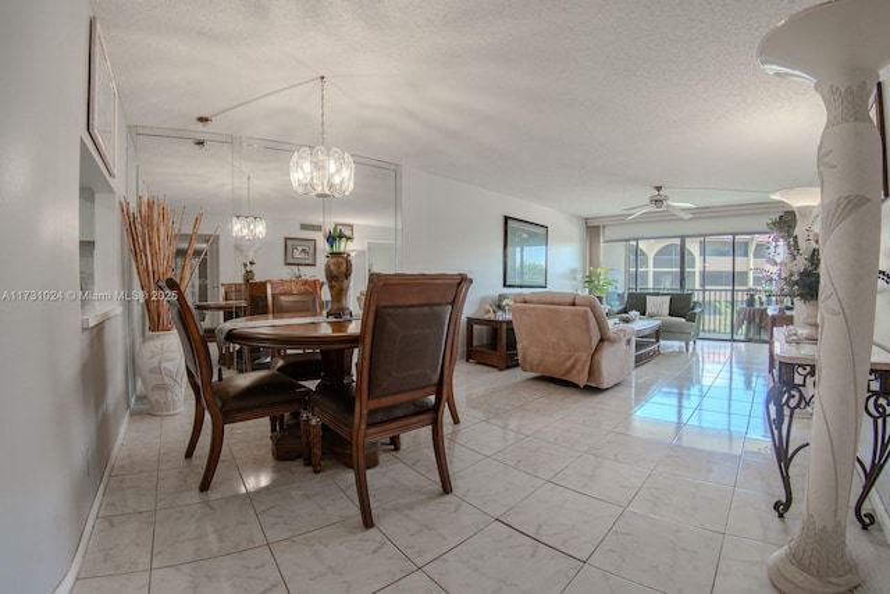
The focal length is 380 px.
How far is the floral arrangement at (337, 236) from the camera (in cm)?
225.8
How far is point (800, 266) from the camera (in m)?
2.105
